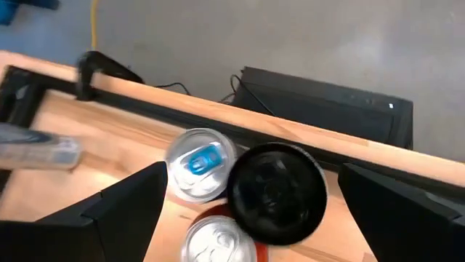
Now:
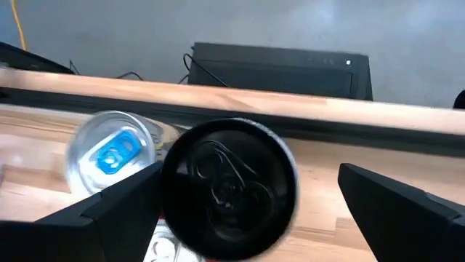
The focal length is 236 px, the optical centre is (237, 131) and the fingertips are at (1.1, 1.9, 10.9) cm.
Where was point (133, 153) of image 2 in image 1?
[216, 162]
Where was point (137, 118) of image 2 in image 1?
[220, 136]
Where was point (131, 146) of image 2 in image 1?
[215, 157]
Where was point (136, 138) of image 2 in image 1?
[220, 151]
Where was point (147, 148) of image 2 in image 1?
[227, 159]
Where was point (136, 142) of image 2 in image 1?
[220, 154]
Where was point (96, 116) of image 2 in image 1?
[189, 130]
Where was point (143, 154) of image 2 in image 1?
[223, 163]
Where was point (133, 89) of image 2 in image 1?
[198, 105]
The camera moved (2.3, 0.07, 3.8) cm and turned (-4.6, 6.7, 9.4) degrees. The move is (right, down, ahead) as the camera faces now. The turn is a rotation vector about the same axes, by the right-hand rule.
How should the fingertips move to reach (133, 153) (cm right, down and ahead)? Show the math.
Same point in image 1: (216, 162)
Lens distortion: small
Corrected for the turn = (216, 162) rotated by (4.6, -6.7, -9.4) degrees = (192, 149)
Parallax in x = 192 - 133 = 59 px
Pixels from centre = 192 - 237 = -45 px
Depth = (focal length * move right - pixels from centre * move ahead) / parallax = (236 * 2.3 - (-45) * 3.8) / 59 = (542.8 - (-171)) / 59 = 713.8 / 59 = 12.1 cm
Right of the camera = (x - centre x) * depth / focal length = (133 - 237) * 12.1 / 236 = -5.3 cm
Down from the camera = (y - centre y) * depth / focal length = (153 - 131) * 12.1 / 236 = 1.1 cm
Offset = (right, down, depth) - fingertips = (-5.3, 1.1, 12.1) - (1.1, 1.9, 10.9) = (-6.4, -0.8, 1.2) cm
Between the fingers? no
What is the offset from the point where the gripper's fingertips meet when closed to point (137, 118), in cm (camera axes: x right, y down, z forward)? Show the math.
Same point in image 1: (220, 136)
Lens distortion: small
Corrected for the turn = (220, 136) rotated by (4.6, -6.7, -9.4) degrees = (191, 122)
Parallax in x = 191 - 137 = 54 px
Pixels from centre = 191 - 237 = -46 px
Depth = (focal length * move right - pixels from centre * move ahead) / parallax = (236 * 2.3 - (-46) * 3.8) / 54 = (542.8 - (-174.8)) / 54 = 717.6 / 54 = 13.3 cm
Right of the camera = (x - centre x) * depth / focal length = (137 - 237) * 13.3 / 236 = -5.6 cm
Down from the camera = (y - centre y) * depth / focal length = (118 - 131) * 13.3 / 236 = -0.7 cm
Offset = (right, down, depth) - fingertips = (-5.6, -0.7, 13.3) - (1.1, 1.9, 10.9) = (-6.7, -2.6, 2.4) cm
Between the fingers? no
